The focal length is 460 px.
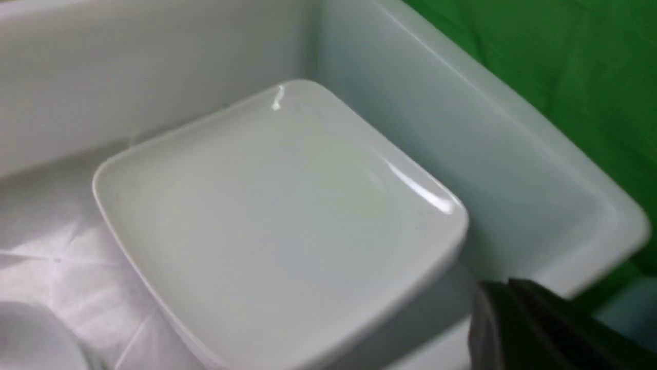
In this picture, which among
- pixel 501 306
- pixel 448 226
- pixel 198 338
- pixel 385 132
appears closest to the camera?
pixel 501 306

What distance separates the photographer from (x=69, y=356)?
10.63 inches

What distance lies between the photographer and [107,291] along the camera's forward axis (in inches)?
14.99

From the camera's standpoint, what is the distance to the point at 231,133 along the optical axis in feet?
1.39

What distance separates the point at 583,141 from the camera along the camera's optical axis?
0.35m

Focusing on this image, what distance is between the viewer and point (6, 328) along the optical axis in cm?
28.2

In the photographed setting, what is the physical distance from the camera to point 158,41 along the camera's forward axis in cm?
42.4

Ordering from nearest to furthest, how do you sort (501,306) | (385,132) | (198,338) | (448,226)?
(501,306)
(198,338)
(448,226)
(385,132)

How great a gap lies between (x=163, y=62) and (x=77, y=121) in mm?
96

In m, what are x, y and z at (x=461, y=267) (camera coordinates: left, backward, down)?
(-0.113, -0.428, 0.068)

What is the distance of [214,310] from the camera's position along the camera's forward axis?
1.094ft

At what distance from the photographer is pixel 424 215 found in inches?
15.37

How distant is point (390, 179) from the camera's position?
0.41 m

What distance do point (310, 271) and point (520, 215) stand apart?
0.556 ft

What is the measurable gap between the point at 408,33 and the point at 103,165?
10.67 inches

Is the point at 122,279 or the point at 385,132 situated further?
the point at 385,132

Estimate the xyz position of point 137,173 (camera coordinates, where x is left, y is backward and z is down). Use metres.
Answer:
(0.165, -0.385, -0.016)

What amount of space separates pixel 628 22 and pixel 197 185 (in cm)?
33.6

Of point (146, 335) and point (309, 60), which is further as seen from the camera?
point (309, 60)

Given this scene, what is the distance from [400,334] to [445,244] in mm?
84

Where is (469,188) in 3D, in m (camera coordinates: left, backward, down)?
(-0.113, -0.401, -0.005)

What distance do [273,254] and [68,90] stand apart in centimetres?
23.7

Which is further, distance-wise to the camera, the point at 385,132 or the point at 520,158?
the point at 385,132
